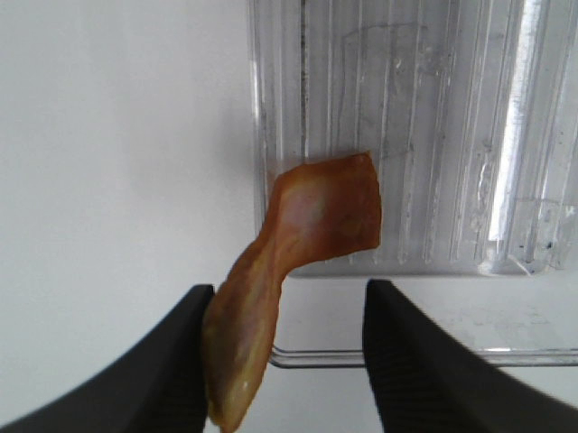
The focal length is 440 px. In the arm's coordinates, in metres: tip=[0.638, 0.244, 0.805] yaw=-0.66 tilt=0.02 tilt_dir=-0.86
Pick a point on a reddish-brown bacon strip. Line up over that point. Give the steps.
Reddish-brown bacon strip: at (307, 220)
Spot straight below the gripper: (282, 223)
Error right in the picture ≈ 0.011 m
Error up in the picture ≈ -0.003 m
Picture right, in the arm's axes = (cos(yaw), sin(yaw)) = (cos(-0.66), sin(-0.66)) = (0.790, -0.613)
Picture up, in the arm's axes = (-sin(yaw), cos(yaw)) = (0.613, 0.790)
Move = error right * picture right + error up * picture up = 0.011 * (0.790, -0.613) + (-0.003) * (0.613, 0.790) = (0.007, -0.009) m
Target = tip + move = (0.638, 0.244) + (0.007, -0.009) = (0.645, 0.235) m
Length of the move = sqrt(0.007^2 + (-0.009)^2) = 0.011 m
Lined up to begin with (within 0.02 m)? 0.011 < 0.02, so yes
